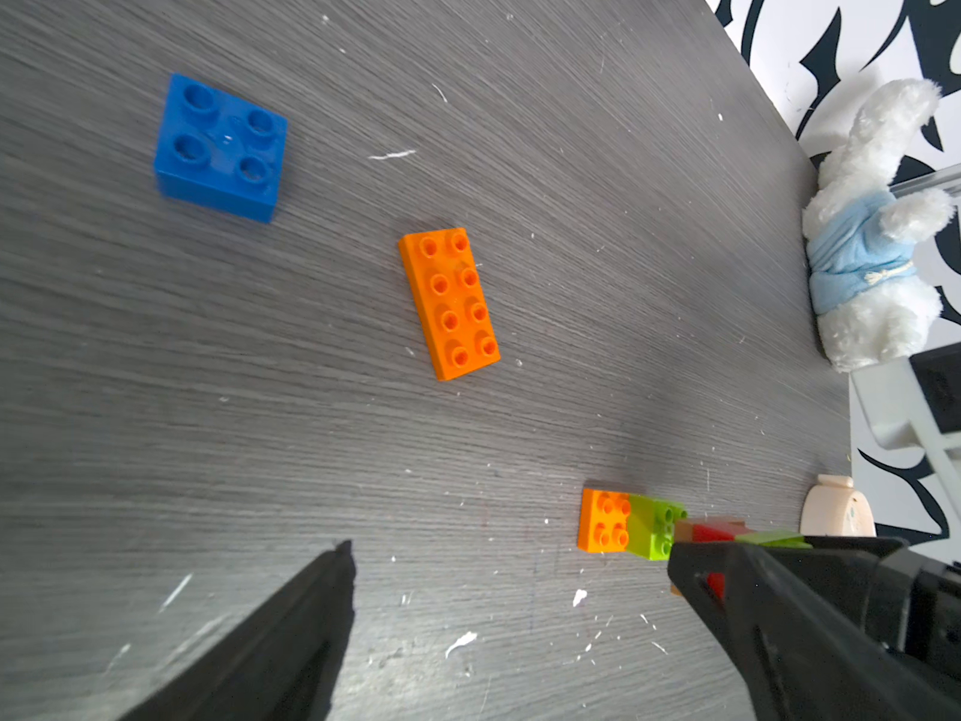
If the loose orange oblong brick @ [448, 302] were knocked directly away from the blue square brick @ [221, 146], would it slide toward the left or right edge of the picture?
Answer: right
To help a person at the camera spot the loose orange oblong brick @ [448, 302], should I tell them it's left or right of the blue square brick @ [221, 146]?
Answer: right
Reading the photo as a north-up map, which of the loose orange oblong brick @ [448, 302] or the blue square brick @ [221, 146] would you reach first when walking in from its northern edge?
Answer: the blue square brick
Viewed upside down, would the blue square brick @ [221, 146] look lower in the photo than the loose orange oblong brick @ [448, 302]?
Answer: yes
